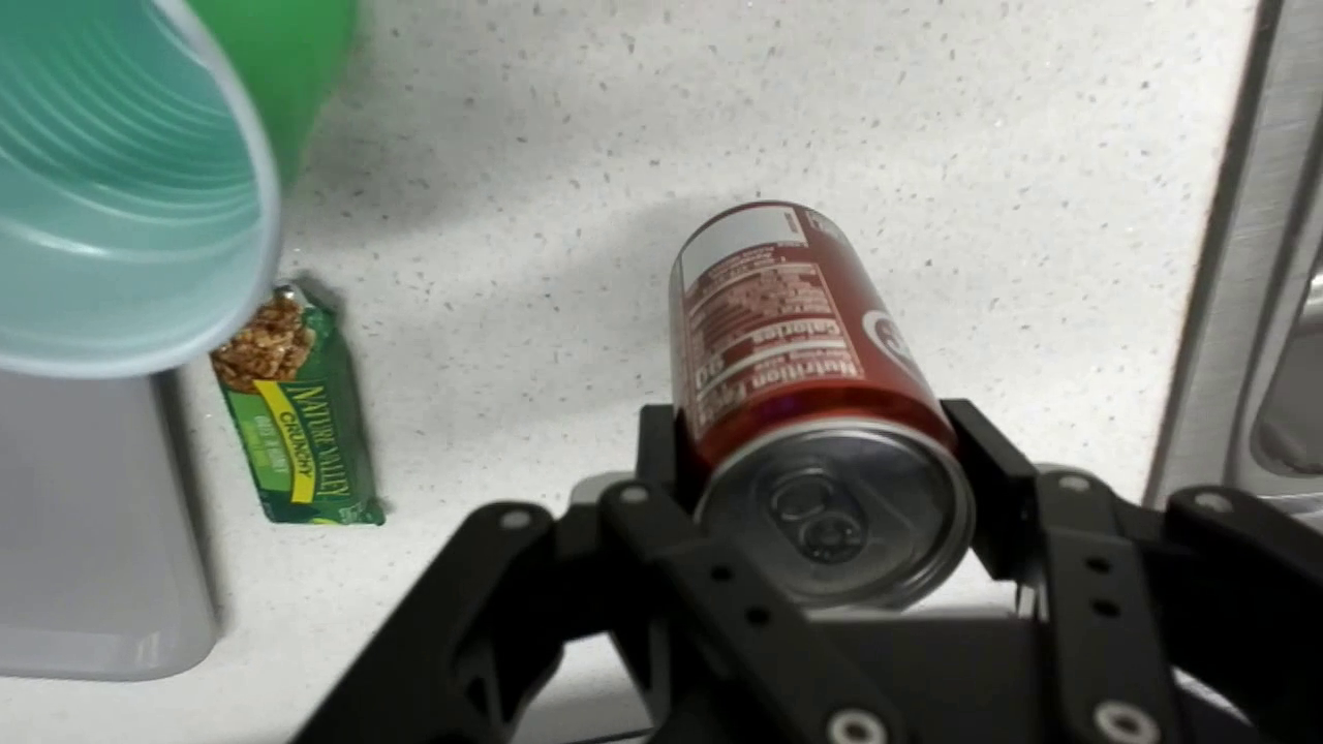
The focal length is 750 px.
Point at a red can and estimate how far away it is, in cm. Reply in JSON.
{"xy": [814, 425], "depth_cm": 13.4}
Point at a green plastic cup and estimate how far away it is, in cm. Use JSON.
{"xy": [162, 94], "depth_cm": 20.1}
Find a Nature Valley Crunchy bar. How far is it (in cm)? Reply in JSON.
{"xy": [282, 363], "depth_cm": 26.5}
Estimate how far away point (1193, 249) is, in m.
0.287
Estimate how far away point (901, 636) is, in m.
0.091
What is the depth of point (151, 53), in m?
0.205
